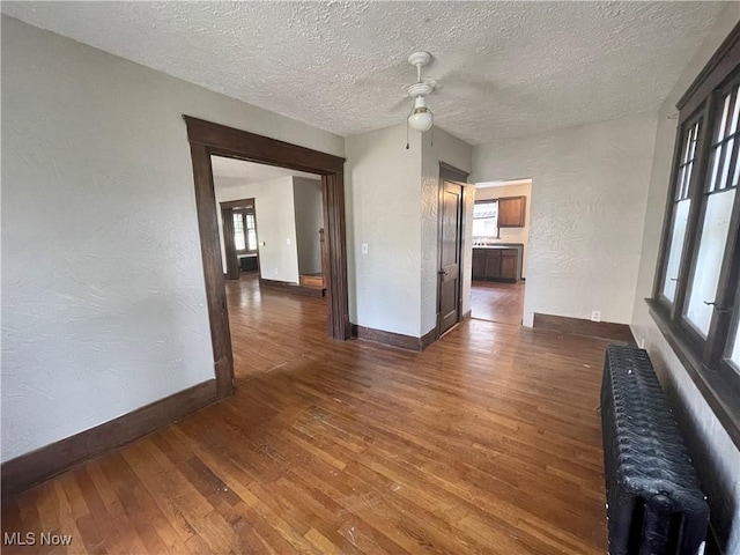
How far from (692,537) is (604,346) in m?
2.89

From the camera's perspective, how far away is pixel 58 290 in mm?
1712

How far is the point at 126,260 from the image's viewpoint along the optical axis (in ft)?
6.37

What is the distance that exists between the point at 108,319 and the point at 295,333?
2.35 m

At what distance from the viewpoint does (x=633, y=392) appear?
1.61 m

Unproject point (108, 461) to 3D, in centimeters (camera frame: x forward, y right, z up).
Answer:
(188, -161, -114)

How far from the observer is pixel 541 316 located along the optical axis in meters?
3.99

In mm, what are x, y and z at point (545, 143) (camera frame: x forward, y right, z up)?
(3664, 2098, 1599)

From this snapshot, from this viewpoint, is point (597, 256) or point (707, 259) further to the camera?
point (597, 256)

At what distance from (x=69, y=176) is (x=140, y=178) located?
33 cm

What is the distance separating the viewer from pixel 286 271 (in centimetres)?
664

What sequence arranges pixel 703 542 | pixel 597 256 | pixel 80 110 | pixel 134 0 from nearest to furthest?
pixel 703 542 < pixel 134 0 < pixel 80 110 < pixel 597 256

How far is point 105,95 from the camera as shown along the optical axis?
181cm

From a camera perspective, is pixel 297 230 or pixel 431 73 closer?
pixel 431 73

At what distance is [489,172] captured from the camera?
13.4 feet

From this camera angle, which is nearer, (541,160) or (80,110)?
(80,110)

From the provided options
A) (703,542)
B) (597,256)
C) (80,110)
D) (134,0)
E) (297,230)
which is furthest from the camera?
(297,230)

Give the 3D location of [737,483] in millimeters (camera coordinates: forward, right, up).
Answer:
(1080, 1296, -728)

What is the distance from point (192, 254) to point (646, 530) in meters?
2.76

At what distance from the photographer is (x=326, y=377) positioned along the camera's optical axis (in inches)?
114

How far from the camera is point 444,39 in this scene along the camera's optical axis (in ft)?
5.58

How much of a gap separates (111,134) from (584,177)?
434 centimetres

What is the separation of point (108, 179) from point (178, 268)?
662mm
